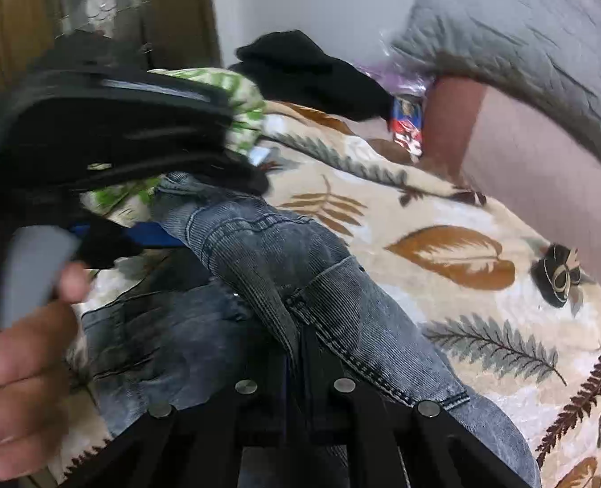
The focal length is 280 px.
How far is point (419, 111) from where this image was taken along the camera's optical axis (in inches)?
17.68

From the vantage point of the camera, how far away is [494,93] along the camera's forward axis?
1.057ft

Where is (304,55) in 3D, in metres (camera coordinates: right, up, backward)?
(0.014, 0.409, -0.490)

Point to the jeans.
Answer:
(290, 269)

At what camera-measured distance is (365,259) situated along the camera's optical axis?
29.7 centimetres

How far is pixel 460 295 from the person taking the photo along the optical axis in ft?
0.867

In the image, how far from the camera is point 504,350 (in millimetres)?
220

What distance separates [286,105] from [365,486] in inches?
19.12

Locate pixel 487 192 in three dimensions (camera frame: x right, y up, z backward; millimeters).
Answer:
(318, 92, -381)

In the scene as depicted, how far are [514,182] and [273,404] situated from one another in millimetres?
477

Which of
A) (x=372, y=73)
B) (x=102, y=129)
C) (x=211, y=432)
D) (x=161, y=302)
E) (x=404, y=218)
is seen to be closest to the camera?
(x=211, y=432)

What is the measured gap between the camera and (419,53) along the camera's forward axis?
0.365m

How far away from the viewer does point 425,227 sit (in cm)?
32.8

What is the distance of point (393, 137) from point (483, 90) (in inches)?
7.75

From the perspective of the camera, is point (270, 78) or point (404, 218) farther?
point (270, 78)

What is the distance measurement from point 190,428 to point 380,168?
39.5 cm

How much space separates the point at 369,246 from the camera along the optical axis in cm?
30.9

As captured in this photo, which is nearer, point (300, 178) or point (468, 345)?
point (468, 345)
